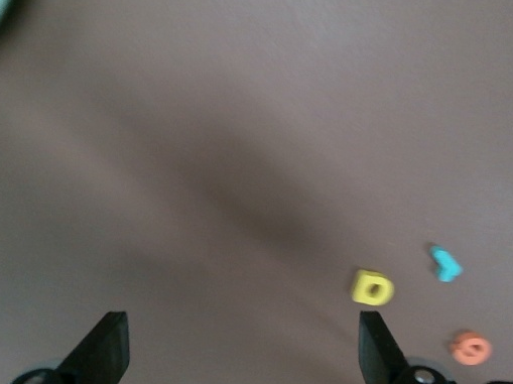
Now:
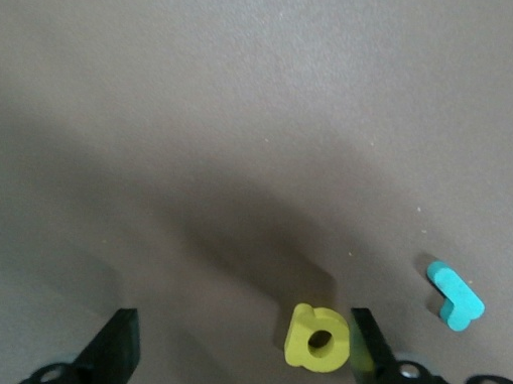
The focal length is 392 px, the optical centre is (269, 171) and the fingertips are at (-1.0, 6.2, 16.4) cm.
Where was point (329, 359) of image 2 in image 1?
[379, 299]
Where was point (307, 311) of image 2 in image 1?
[365, 273]
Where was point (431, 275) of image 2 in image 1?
[431, 254]
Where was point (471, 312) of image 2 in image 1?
[455, 272]
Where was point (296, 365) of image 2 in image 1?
[358, 301]
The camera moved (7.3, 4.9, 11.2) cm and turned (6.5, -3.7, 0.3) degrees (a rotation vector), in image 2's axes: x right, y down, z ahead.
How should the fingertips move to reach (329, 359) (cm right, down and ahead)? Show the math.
Same point in image 1: (379, 299)
Lens distortion: small
Corrected for the turn = (379, 299) rotated by (-6.5, 3.7, -0.3) degrees = (414, 353)
Disparity in x = 414 - 329 = 85 px
Pixels from centre = 414 - 269 = 145 px
Depth = (focal length * move right - pixels from centre * move ahead) / disparity = (392 * 7.3 - 145 * 11.2) / 85 = (2861.6 - 1624) / 85 = 1237.6 / 85 = 14.6 cm
Right of the camera = (x - centre x) * depth / focal length = (329 - 269) * 14.6 / 392 = 2.2 cm
Down from the camera = (y - centre y) * depth / focal length = (359 - 171) * 14.6 / 392 = 7.0 cm
Offset = (right, down, depth) - fingertips = (2.2, 7.0, 14.6) - (-1.0, 6.2, 16.4) = (3.2, 0.8, -1.8) cm
Would the fingertips close on that exact spot? maybe
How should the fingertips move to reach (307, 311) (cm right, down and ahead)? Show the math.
Same point in image 1: (365, 273)
Lens distortion: small
Corrected for the turn = (365, 273) rotated by (-6.5, 3.7, -0.3) degrees = (397, 324)
Disparity in x = 397 - 307 = 90 px
Pixels from centre = 397 - 269 = 128 px
Depth = (focal length * move right - pixels from centre * move ahead) / disparity = (392 * 7.3 - 128 * 11.2) / 90 = (2861.6 - 1433.6) / 90 = 1428 / 90 = 15.9 cm
Right of the camera = (x - centre x) * depth / focal length = (307 - 269) * 15.9 / 392 = 1.5 cm
Down from the camera = (y - centre y) * depth / focal length = (311 - 171) * 15.9 / 392 = 5.7 cm
Offset = (right, down, depth) - fingertips = (1.5, 5.7, 15.9) - (-1.0, 6.2, 16.4) = (2.5, -0.5, -0.5) cm
Would the fingertips close on that exact spot? maybe
